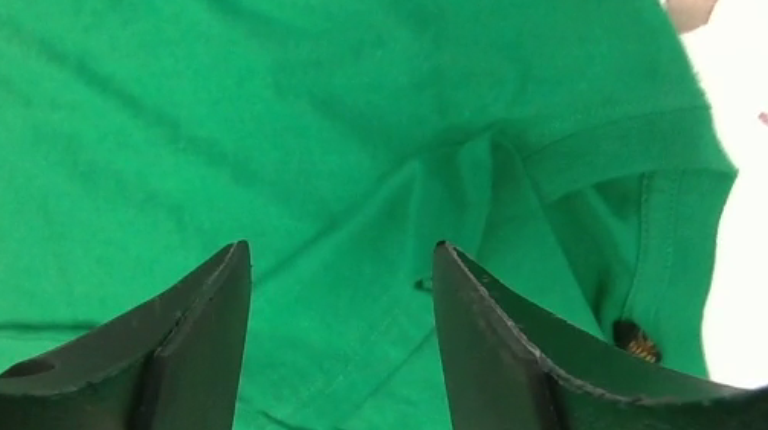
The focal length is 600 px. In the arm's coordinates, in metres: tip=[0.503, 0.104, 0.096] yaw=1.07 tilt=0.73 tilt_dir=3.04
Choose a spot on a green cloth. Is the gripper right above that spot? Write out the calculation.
Green cloth: at (344, 40)
Spot straight below the gripper: (411, 188)
Offset right in the image ≈ -0.024 m
Offset up in the image ≈ 0.053 m
Image right, in the arm's axes = (cos(yaw), sin(yaw)) = (cos(1.07), sin(1.07)) = (0.480, 0.877)
Image up, in the arm's axes = (-sin(yaw), cos(yaw)) = (-0.877, 0.480)
Move = offset right × image right + offset up × image up = -0.024 × (0.480, 0.877) + 0.053 × (-0.877, 0.480) = (-0.058, 0.004) m
New position = tip + move = (0.503, 0.104) + (-0.058, 0.004) = (0.445, 0.108) m
Distance to move = √((-0.058)² + 0.004²) = 0.058 m
Lined up (within 0.02 m)? 0.058 ≥ 0.02, so no
